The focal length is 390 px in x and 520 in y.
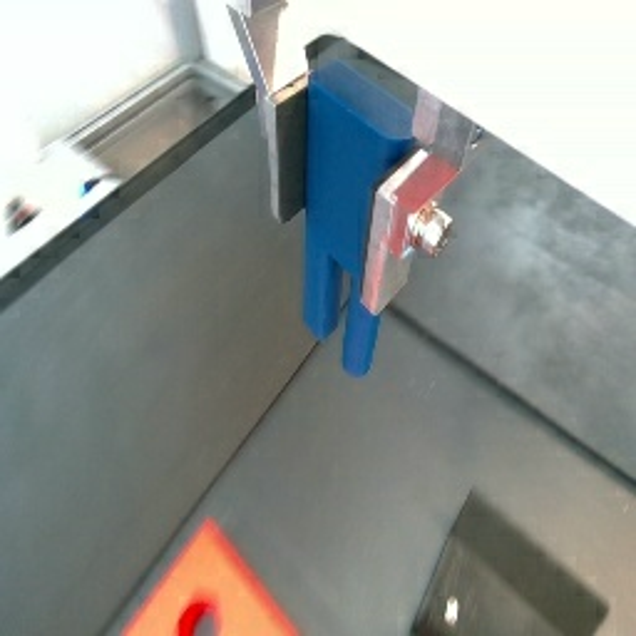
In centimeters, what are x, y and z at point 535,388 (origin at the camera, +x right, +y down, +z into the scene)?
(24.7, 5.6, 42.4)

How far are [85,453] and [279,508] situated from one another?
7.07 inches

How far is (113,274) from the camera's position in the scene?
343 millimetres

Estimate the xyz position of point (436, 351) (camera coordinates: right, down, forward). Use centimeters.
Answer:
(15.2, 2.8, 47.3)

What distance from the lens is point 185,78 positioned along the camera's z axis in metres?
0.840

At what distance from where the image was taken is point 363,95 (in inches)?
4.98

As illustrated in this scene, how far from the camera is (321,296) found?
0.180 m

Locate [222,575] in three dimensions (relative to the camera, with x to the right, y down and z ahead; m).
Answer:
(-0.072, 0.155, 0.314)

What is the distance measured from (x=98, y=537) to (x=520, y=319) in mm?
451

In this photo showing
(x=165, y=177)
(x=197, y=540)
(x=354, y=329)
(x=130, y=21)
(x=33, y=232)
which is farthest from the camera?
(x=130, y=21)

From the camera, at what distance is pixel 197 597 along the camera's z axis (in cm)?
30.7

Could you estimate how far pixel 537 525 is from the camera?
0.377 metres

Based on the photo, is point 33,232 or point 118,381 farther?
point 33,232

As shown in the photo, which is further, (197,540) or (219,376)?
(219,376)

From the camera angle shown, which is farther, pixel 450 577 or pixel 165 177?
pixel 165 177

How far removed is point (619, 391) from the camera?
39.2cm

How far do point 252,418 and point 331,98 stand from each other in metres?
0.329

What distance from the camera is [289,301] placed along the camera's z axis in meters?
0.448

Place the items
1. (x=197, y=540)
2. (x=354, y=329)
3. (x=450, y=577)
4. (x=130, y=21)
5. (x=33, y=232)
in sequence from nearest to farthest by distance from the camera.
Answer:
(x=354, y=329) < (x=197, y=540) < (x=450, y=577) < (x=33, y=232) < (x=130, y=21)

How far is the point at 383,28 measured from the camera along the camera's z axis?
0.270 feet

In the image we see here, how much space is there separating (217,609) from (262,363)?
181 mm

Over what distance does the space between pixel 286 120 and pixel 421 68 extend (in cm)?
6.4

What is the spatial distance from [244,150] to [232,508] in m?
0.281
